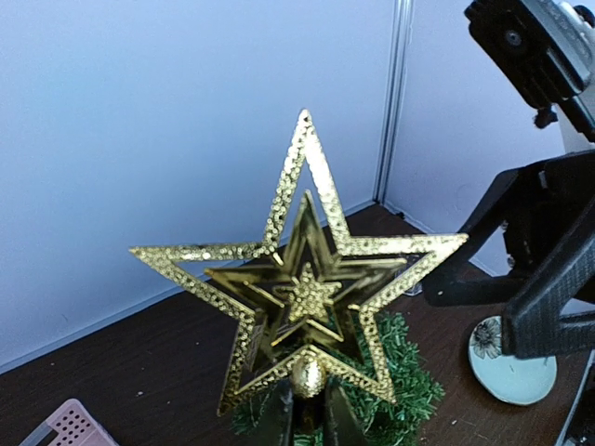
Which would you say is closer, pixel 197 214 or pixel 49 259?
pixel 49 259

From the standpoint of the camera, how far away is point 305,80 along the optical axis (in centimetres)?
59.4

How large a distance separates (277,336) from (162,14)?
509 mm

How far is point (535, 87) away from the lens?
97 millimetres

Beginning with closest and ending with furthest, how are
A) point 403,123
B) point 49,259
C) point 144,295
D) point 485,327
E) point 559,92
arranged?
point 559,92 → point 49,259 → point 485,327 → point 144,295 → point 403,123

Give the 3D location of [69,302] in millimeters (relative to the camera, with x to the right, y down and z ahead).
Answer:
(-459, 136, 480)

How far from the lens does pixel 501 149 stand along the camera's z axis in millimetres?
583

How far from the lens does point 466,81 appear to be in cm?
58.7

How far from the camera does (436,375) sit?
46.2 cm

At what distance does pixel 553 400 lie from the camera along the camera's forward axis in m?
0.385

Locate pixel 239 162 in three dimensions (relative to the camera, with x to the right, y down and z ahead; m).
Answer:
(-0.130, -0.138, 0.598)

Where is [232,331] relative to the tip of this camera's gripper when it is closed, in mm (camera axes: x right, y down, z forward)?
(-132, 126, 443)

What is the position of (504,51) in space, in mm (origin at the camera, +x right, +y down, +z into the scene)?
(83, -76, 98)

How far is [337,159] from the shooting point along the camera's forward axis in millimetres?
767

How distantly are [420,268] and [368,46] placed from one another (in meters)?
0.721

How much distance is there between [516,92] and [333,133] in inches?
16.91

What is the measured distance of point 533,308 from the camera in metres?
0.064

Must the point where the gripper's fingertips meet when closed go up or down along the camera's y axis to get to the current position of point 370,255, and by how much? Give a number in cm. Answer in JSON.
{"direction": "up", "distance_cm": 4.6}

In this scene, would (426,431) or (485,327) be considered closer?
(426,431)

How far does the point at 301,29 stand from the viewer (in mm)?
524

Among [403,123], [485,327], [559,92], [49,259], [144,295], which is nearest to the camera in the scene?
[559,92]

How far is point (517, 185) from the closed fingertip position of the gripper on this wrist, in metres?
0.124

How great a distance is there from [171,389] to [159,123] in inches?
17.26

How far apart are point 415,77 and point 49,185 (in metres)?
0.814

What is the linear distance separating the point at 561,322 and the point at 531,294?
0.015 meters

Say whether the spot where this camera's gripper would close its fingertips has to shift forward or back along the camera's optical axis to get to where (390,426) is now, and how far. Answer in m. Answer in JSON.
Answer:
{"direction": "forward", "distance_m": 0.119}
